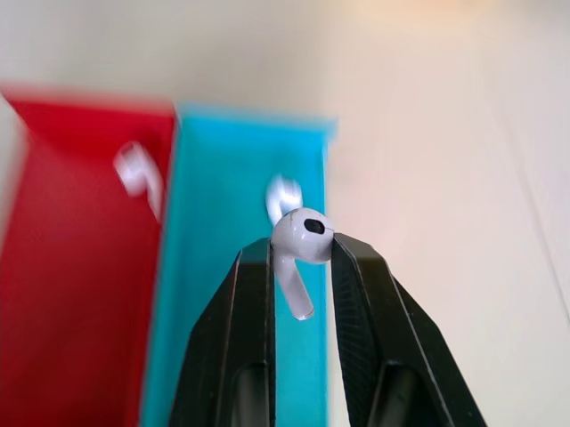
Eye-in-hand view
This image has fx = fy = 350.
I want to know how far the point at (232, 300) is from the camera.
[A] 4.8 in
[B] 2.6 in
=> [B]
Report the depth value at the point at (104, 170).
[A] 3.7 in
[B] 13.5 in
[C] 2.0 in
[D] 7.1 in
=> [D]
How far is the point at (366, 259) from where the picture was taken?
[A] 2.1 in
[B] 4.2 in
[C] 3.0 in
=> [C]
Depth to the point at (517, 221), please.
[A] 4.1 in
[B] 0.9 in
[C] 1.9 in
[D] 8.8 in
=> [D]
